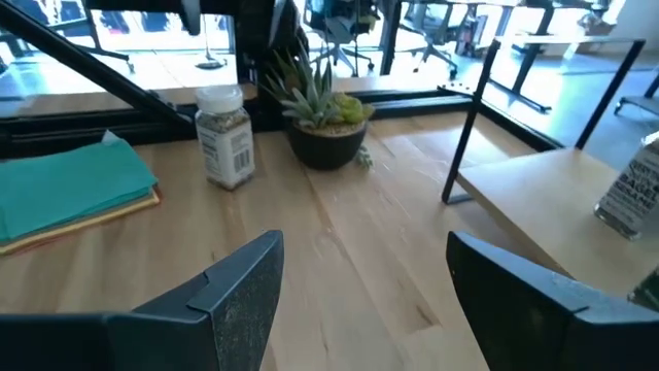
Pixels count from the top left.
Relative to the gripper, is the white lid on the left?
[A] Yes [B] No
[A]
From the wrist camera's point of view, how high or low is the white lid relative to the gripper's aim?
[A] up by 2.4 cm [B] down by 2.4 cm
[A]
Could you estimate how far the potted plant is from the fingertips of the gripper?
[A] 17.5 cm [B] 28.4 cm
[B]
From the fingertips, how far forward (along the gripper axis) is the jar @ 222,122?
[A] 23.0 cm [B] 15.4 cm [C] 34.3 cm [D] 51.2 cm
[A]
